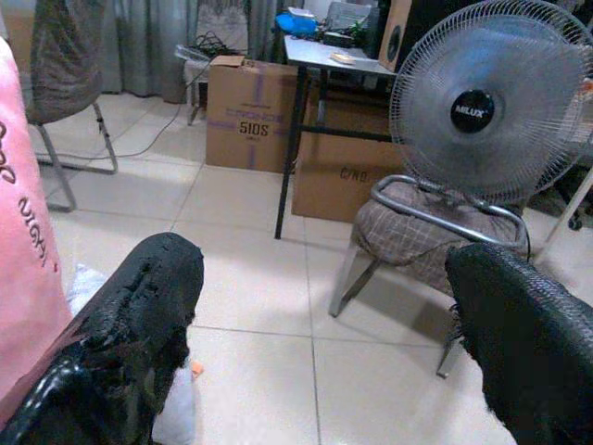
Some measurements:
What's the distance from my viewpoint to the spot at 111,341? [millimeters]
62 millimeters
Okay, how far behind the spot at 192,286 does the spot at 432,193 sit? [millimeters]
1053 millimeters
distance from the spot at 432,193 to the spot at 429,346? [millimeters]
466 millimeters
